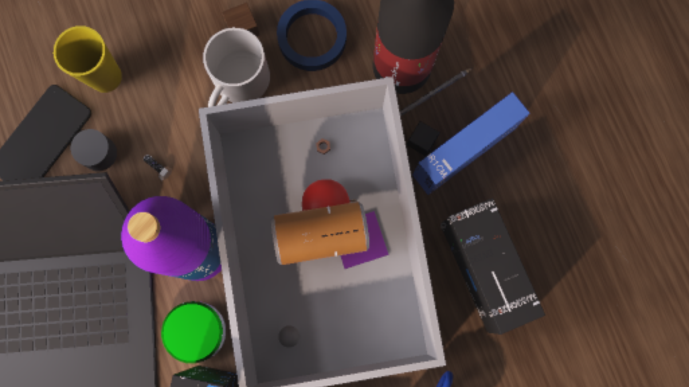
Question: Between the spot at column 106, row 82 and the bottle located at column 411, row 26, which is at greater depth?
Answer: The spot at column 106, row 82

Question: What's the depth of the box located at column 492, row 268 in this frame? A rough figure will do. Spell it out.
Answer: Ninety-nine centimetres

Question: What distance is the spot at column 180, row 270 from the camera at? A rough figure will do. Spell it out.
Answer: Eighty-nine centimetres

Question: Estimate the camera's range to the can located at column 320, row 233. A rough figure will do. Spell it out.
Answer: Ninety-seven centimetres

